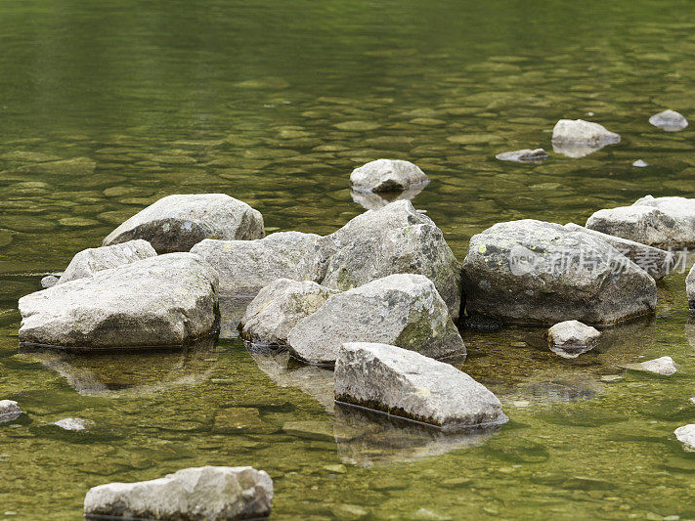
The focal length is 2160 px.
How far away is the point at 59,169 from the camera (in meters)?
18.3

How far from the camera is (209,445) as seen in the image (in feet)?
27.4

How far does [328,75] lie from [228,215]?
13786 millimetres

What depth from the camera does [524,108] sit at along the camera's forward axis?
23668 mm

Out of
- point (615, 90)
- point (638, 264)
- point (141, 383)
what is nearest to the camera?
point (141, 383)

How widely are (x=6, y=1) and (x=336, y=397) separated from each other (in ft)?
111

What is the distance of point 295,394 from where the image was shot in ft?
31.2

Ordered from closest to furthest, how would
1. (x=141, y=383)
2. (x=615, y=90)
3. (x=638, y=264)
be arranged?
(x=141, y=383) < (x=638, y=264) < (x=615, y=90)

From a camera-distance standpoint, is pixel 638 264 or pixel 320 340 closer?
pixel 320 340

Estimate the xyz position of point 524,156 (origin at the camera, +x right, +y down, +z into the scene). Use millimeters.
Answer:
(1573, -921, 19197)

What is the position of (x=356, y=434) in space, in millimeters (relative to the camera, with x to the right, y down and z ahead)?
(35, 693, 8594)

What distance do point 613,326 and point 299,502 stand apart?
4.30 meters

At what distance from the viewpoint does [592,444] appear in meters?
8.40

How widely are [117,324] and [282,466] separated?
2630mm

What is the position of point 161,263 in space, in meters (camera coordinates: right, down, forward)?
(-0.96, 0.02, 11.18)

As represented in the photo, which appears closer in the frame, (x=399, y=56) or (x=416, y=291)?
(x=416, y=291)

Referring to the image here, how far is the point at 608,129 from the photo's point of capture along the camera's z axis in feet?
70.8

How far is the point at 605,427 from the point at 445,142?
1182 cm

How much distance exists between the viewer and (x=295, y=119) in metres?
22.4

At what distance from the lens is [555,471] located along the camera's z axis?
25.9 ft

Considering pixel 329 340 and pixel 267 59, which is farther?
pixel 267 59

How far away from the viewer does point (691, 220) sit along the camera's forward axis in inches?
555

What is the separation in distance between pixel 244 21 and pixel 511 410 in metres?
28.6
